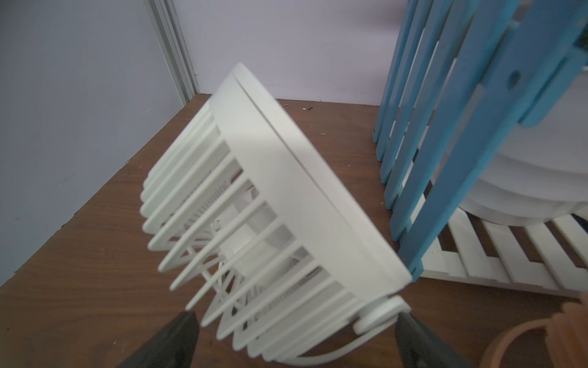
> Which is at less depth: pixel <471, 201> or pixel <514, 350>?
Pixel <514, 350>.
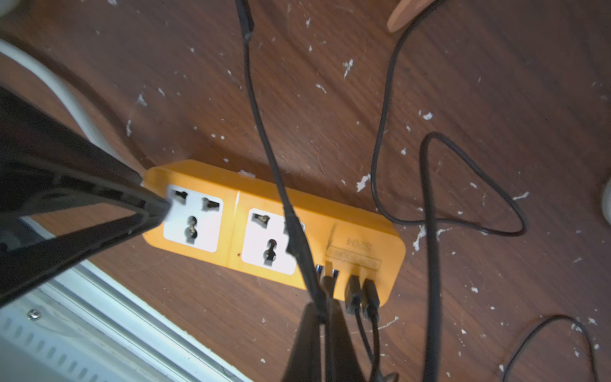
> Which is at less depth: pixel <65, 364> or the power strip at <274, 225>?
The power strip at <274, 225>.
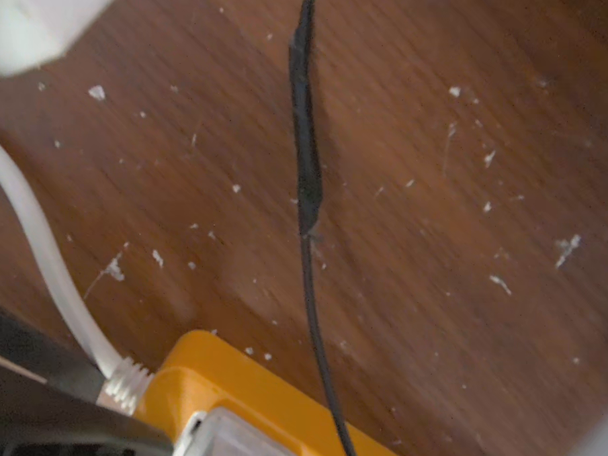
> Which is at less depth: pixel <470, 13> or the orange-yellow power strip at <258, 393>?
The orange-yellow power strip at <258, 393>.
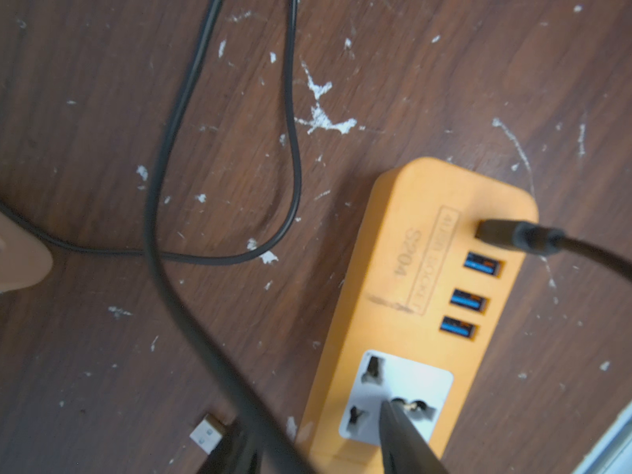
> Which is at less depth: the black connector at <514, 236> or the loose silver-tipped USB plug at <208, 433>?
The black connector.
